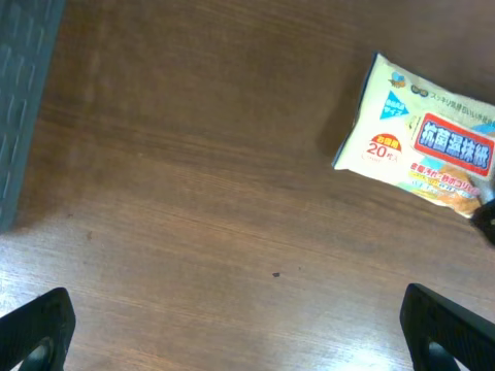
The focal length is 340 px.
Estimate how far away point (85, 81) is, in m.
0.374
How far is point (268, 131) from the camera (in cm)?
38.1
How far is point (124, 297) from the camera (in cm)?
37.8
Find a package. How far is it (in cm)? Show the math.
Location: (430, 138)
Opposite edges: (420, 196), (461, 96)
Size in pixels = √((461 − 420)² + (196 − 96)²) = 108 px
True size ≈ 11.8 cm
Depth = focal length × true size / size in pixels = 340 × 11.8 / 108 = 37.1 cm
